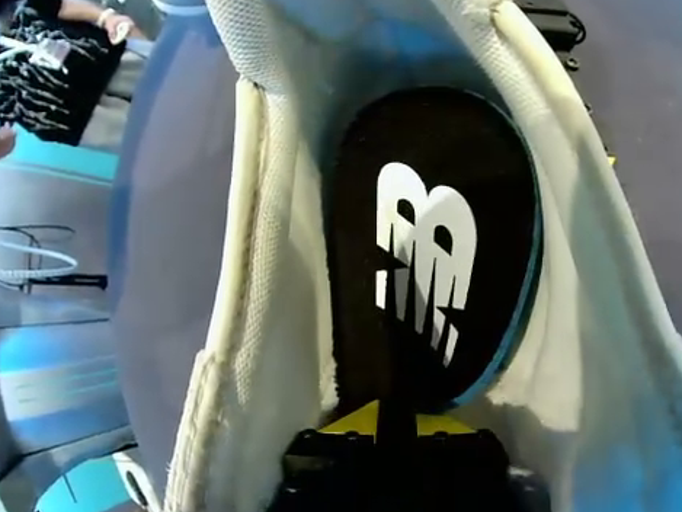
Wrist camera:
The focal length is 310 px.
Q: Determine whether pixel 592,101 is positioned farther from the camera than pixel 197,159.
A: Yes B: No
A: B
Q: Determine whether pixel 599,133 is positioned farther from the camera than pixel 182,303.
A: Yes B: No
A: B
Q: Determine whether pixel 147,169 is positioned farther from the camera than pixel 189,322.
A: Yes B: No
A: A
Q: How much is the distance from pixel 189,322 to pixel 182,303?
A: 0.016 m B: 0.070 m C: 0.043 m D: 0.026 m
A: A
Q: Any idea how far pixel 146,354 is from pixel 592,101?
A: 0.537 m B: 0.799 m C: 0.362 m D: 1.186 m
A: C
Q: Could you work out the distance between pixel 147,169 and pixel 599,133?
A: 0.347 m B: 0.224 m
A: A
